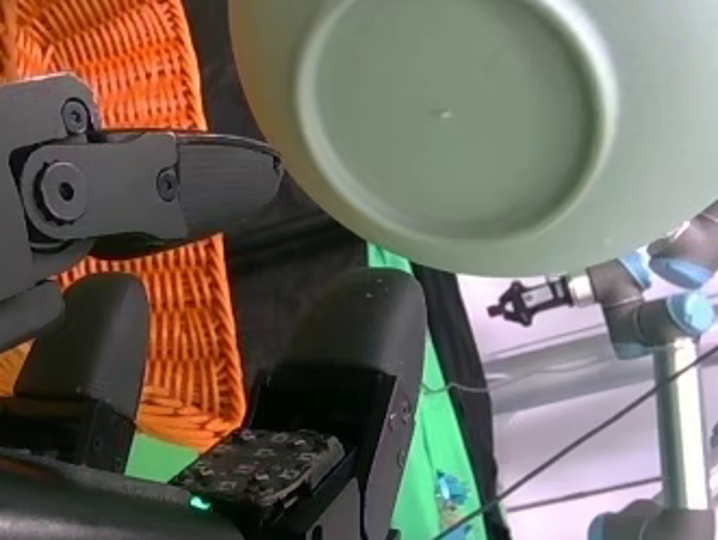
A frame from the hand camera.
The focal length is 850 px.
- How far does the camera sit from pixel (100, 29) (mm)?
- 462 mm
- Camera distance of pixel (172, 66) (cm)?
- 46.3 cm
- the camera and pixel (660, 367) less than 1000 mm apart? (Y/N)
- N
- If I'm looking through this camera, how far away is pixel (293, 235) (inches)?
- 38.6 in
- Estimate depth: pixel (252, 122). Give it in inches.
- 41.7 in
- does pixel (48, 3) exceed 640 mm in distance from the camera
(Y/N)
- N
